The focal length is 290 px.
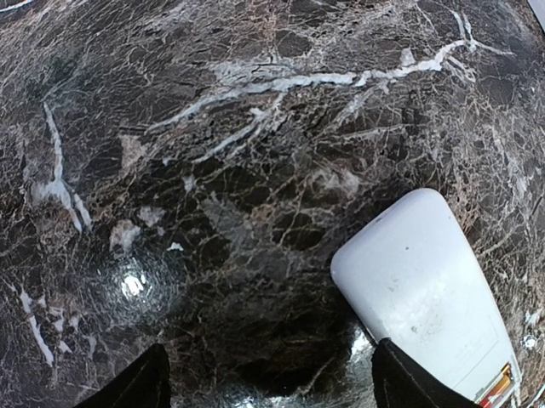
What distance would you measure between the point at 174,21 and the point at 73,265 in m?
0.122

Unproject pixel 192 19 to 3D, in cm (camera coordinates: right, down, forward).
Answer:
(-3.5, -9.0, 11.9)

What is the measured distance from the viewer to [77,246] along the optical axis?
4.19 inches

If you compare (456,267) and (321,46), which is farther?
(321,46)

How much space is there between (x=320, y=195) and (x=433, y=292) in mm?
58

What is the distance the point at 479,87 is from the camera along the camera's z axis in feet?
0.406

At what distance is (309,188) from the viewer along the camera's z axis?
0.113 m

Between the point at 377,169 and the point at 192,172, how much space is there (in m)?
0.075

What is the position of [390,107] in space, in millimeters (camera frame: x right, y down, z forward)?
(56, -44, 119)

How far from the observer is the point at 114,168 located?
11.0cm

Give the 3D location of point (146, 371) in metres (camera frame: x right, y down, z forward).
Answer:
(-0.035, 0.049, 0.072)

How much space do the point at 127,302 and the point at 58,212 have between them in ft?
0.166

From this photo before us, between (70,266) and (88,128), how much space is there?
61 millimetres

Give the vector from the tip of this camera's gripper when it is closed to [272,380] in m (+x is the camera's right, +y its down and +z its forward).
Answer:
(0.001, 0.018, 0.013)

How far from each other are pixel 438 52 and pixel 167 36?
5.55 inches

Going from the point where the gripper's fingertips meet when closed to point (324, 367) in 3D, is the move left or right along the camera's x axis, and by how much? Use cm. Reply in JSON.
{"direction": "right", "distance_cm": 2.2}

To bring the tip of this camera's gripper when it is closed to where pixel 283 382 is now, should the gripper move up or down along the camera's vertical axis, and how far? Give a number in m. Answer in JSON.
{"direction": "down", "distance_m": 0.020}

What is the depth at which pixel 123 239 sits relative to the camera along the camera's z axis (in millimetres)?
108

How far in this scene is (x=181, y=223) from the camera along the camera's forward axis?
11.0 cm

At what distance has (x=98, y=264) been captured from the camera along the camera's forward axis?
106 mm

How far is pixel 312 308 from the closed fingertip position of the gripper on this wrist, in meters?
0.027

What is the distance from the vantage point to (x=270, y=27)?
0.120 metres

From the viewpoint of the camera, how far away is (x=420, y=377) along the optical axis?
0.062 m
